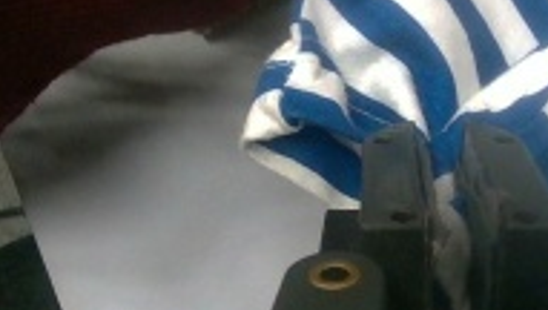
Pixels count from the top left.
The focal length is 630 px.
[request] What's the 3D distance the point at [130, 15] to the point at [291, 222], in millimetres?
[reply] approx 74 millimetres
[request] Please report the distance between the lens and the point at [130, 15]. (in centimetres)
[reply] Approximately 14.5 centimetres.
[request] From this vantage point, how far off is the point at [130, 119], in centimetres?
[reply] I'd say 22.3 centimetres.
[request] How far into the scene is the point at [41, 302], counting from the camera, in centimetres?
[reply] Its depth is about 26.1 centimetres.
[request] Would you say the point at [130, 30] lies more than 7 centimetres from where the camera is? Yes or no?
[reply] yes
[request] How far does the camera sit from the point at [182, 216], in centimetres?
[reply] Roughly 19.4 centimetres from the viewpoint.
